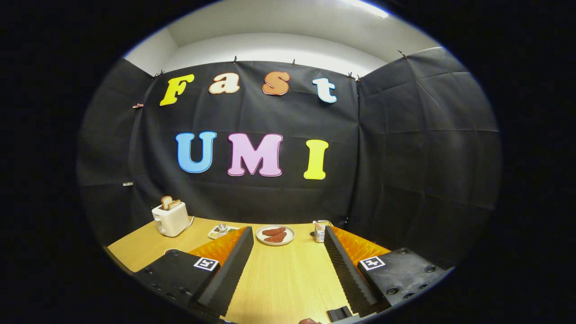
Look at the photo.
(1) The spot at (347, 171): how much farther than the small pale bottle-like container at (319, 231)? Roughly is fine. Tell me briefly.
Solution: 38 centimetres more distance.
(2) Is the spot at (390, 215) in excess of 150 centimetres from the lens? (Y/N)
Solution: N.
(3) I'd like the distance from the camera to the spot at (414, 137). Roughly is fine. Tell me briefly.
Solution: Depth: 57 centimetres.
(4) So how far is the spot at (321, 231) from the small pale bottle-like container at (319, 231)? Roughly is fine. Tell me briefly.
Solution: Around 1 centimetre, point to point.
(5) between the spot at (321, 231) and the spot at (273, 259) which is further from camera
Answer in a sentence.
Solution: That would be the spot at (321, 231).
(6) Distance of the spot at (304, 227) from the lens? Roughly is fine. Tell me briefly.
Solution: 79 centimetres.
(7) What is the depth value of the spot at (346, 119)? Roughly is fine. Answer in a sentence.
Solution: I'd estimate 99 centimetres.
